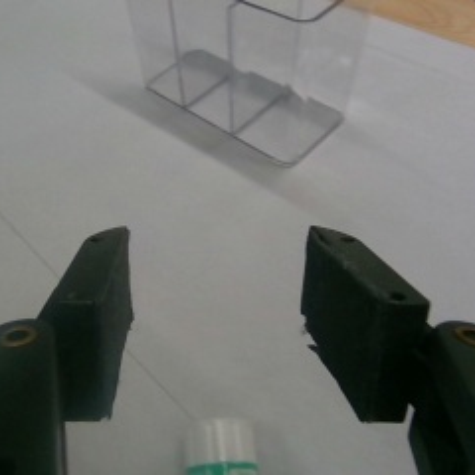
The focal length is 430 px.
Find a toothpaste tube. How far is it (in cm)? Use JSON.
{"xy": [216, 448], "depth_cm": 14.2}
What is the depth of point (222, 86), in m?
0.237
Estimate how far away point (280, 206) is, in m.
0.228
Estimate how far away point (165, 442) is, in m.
0.168
